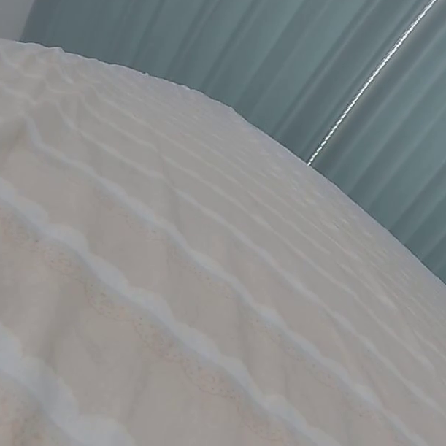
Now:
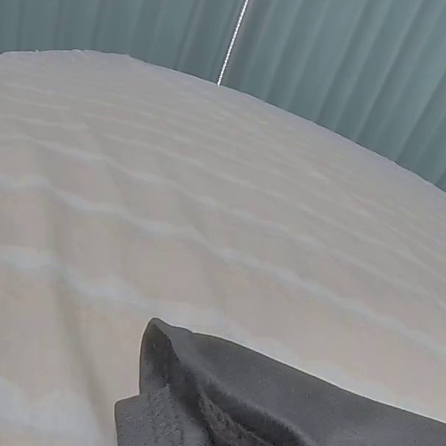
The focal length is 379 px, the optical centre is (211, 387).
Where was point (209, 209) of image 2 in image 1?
[266, 330]
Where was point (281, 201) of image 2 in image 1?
[346, 334]
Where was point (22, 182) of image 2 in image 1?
[56, 232]
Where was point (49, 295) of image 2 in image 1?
[19, 430]
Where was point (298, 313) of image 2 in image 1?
out of view
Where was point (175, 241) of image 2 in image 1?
[213, 374]
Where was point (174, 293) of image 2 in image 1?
out of view
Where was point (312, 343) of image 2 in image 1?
out of view
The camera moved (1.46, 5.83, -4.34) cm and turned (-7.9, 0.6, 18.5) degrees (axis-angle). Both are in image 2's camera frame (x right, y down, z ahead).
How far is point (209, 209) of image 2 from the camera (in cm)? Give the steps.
Same point in image 1: (266, 330)
Lens distortion: too large to triangulate
Estimated depth ≈ 26.4 cm
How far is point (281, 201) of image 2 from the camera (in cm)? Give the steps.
Same point in image 1: (346, 334)
Lens distortion: too large to triangulate
Estimated depth ≈ 32.5 cm
